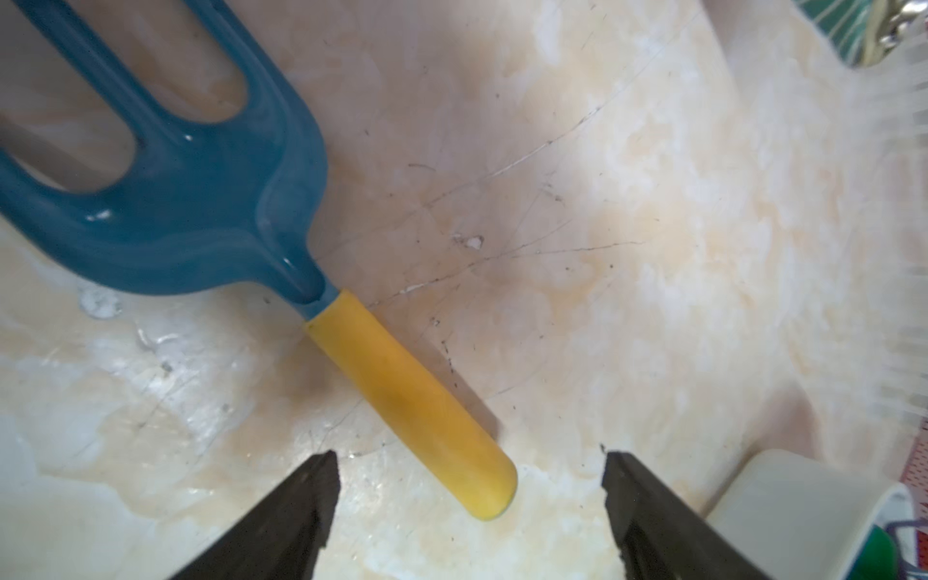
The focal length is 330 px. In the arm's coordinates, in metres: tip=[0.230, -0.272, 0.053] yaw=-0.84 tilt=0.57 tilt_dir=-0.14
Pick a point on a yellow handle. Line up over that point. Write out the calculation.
Yellow handle: pixel (427, 417)
Going straight down, the gripper lands at: (440, 432)
Offset right in the image ≈ -0.005 m
Offset up in the image ≈ 0.005 m
Image right, in the arm's axes = (cos(yaw), sin(yaw)) = (cos(-0.84), sin(-0.84)) = (0.667, -0.745)
Image up, in the arm's axes = (-sin(yaw), cos(yaw)) = (0.745, 0.667)
Move = offset right × image right + offset up × image up = -0.005 × (0.667, -0.745) + 0.005 × (0.745, 0.667) = (0.000, 0.007) m
New position = tip + move = (0.230, -0.272) + (0.000, 0.007) = (0.230, -0.265) m
Distance to move = √(0.000² + 0.007²) = 0.007 m
Already lined up (within 0.02 m)? 0.007 < 0.02, so yes
